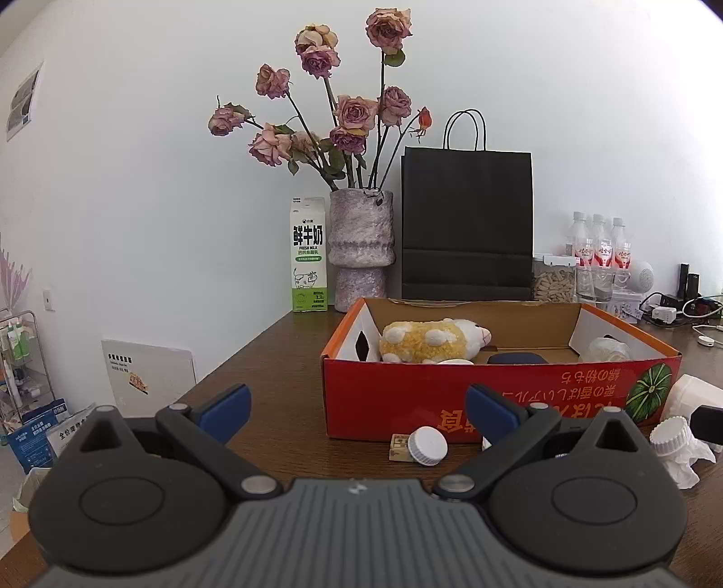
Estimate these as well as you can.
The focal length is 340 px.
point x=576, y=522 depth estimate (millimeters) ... 41
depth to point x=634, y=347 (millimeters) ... 277
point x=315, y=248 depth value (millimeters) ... 667
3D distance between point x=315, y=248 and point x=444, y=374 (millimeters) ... 488
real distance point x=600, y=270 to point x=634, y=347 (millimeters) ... 428
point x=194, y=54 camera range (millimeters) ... 695
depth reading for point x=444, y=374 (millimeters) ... 228
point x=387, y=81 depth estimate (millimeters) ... 659
